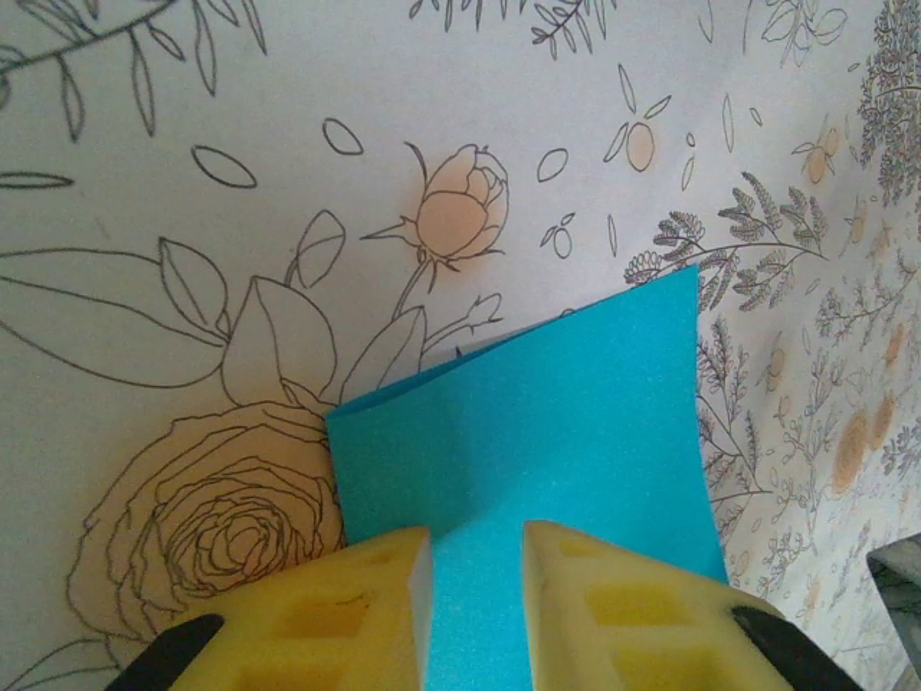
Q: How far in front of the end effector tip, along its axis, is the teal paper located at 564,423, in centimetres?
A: The teal paper located at 564,423: 2.4 cm.
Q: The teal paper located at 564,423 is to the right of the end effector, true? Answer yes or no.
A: Yes.
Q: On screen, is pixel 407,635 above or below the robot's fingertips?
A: In the camera image, pixel 407,635 is below the robot's fingertips.
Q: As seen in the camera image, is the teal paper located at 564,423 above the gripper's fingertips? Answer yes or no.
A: Yes.
